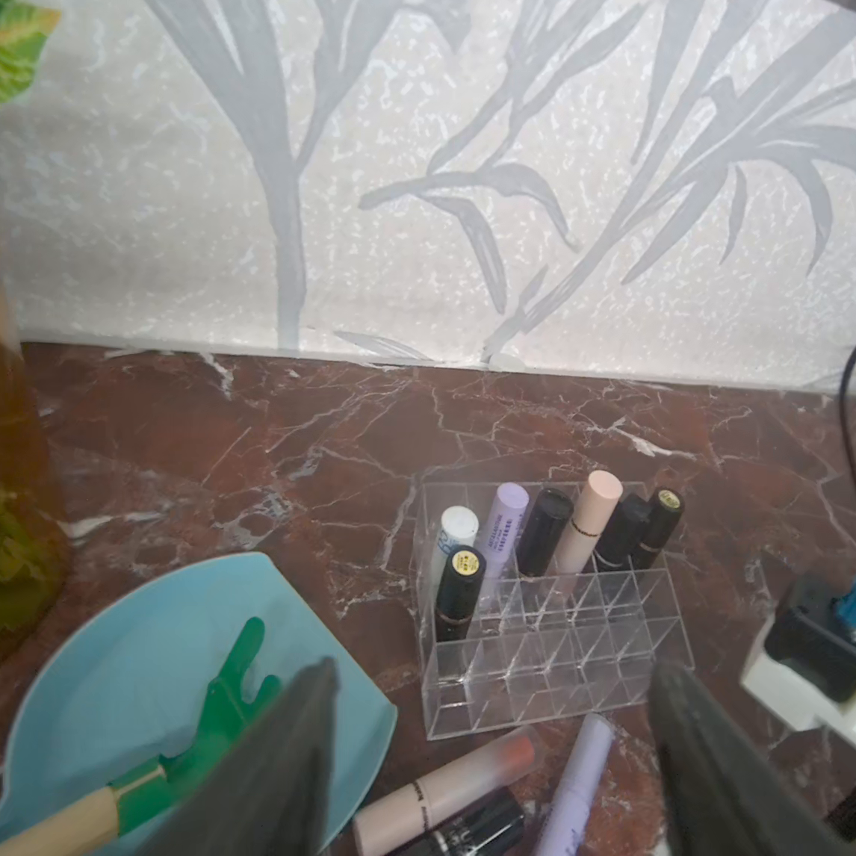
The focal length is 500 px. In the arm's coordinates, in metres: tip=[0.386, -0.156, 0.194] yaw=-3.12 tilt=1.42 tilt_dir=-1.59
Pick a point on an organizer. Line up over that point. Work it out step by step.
Organizer: at (485, 683)
Where the gripper would land: below the picture
Offset right in the picture: about 0.044 m
Offset up in the picture: about 0.095 m
Picture right, in the arm's axes = (cos(yaw), sin(yaw)) = (cos(-3.12), sin(-3.12)) = (-1.000, -0.022)
Picture up, in the arm's axes = (-sin(yaw), cos(yaw)) = (0.022, -1.000)
Move = offset right * picture right + offset up * picture up = 0.044 * (-1.000, -0.022) + 0.095 * (0.022, -1.000) = (-0.042, -0.096) m
Target = tip + move = (0.386, -0.156) + (-0.042, -0.096) = (0.344, -0.252) m
Length of the move = sqrt((-0.042)^2 + (-0.096)^2) = 0.105 m
Lined up before the move (within 0.02 m)? 0.105 >= 0.02, so no
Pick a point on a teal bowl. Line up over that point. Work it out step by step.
Teal bowl: at (111, 704)
Where the gripper would land: below the picture
Offset right in the picture: about -0.133 m
Offset up in the picture: about 0.064 m
Picture right, in the arm's axes = (cos(yaw), sin(yaw)) = (cos(-3.12), sin(-3.12)) = (-1.000, -0.022)
Picture up, in the arm's axes = (-sin(yaw), cos(yaw)) = (0.022, -1.000)
Move = offset right * picture right + offset up * picture up = -0.133 * (-1.000, -0.022) + 0.064 * (0.022, -1.000) = (0.134, -0.061) m
Target = tip + move = (0.386, -0.156) + (0.134, -0.061) = (0.520, -0.217) m
Length of the move = sqrt(0.134^2 + (-0.061)^2) = 0.147 m
Lined up before the move (within 0.02 m)? 0.147 >= 0.02, so no
